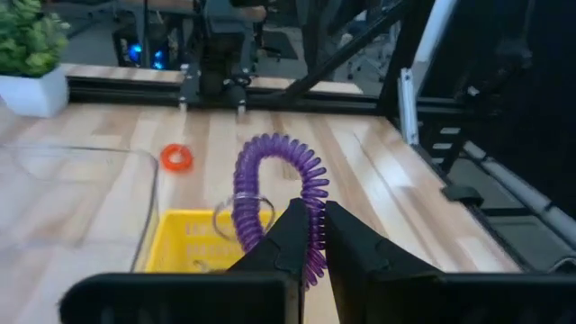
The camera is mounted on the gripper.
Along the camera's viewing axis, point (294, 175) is 16.7 inches out.
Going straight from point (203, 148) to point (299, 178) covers 6.2 inches.
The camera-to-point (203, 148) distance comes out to 17.8 inches.
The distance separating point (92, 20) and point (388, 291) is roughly 211.6 inches.
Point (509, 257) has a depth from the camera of 13.7 inches.
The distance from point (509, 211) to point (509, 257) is 74.0 inches.
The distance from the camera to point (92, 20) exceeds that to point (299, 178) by 145.3 inches.
